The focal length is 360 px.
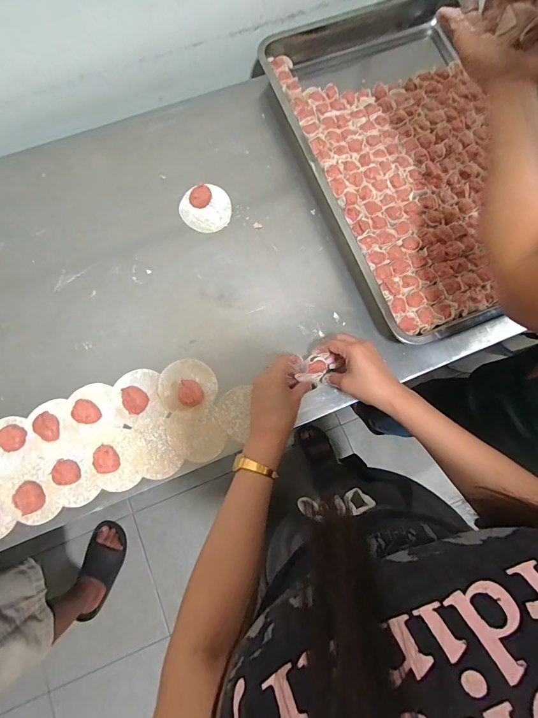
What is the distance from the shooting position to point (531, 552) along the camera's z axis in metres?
0.191

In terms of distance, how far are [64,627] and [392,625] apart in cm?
127.5

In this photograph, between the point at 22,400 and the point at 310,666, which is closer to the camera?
the point at 310,666

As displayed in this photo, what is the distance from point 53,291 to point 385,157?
57.8cm

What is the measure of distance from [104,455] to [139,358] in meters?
0.143

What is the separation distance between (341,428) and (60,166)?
108.8 centimetres

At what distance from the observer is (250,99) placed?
0.645 metres

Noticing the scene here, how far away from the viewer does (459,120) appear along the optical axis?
23.79 inches

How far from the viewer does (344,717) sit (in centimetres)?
14.5

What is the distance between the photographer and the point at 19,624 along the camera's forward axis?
76.4cm

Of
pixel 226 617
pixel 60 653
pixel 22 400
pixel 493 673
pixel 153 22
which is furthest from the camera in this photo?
pixel 60 653

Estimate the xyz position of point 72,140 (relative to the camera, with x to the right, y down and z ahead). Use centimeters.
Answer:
(-35.1, -39.1, 63.9)

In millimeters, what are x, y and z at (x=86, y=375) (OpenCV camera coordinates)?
(-272, 24, 531)

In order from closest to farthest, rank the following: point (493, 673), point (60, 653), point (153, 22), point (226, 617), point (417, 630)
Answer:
1. point (493, 673)
2. point (417, 630)
3. point (226, 617)
4. point (153, 22)
5. point (60, 653)

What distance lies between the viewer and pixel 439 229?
21.98 inches

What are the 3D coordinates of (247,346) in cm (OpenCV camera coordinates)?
(-3.3, -1.9, 53.9)

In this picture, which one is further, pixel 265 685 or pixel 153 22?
pixel 153 22

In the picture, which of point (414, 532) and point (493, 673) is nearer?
point (493, 673)

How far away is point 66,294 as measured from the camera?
0.564 metres

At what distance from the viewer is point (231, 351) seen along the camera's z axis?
0.536 m

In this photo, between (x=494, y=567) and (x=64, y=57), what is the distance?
0.832m

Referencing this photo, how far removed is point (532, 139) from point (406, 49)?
496mm

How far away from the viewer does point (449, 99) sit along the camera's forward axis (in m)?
0.615
